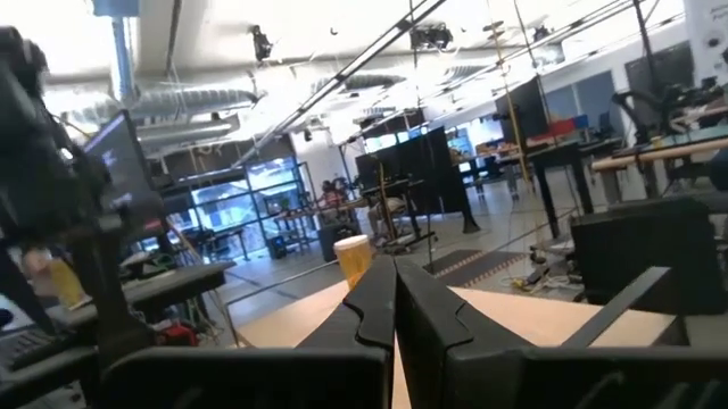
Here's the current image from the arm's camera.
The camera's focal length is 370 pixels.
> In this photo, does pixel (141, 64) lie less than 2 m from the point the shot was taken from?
nope
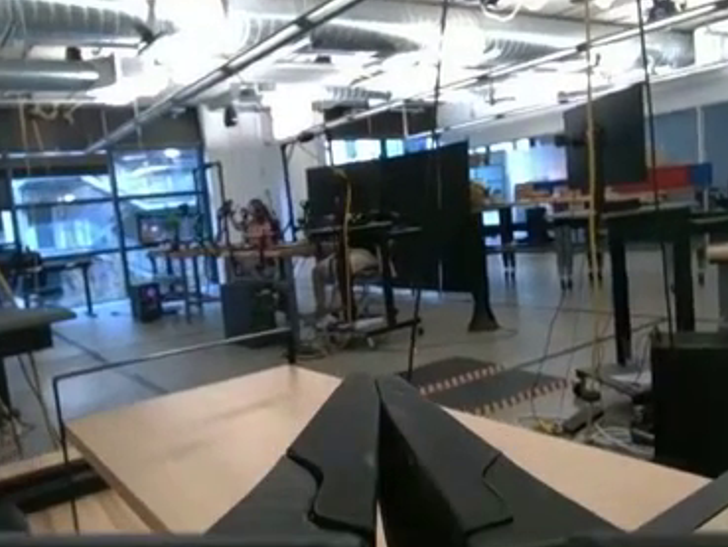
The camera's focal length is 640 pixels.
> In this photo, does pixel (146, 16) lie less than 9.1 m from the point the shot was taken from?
yep
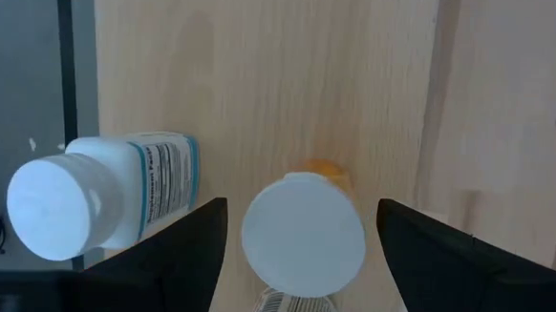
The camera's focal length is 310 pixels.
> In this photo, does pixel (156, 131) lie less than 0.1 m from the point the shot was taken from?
nope
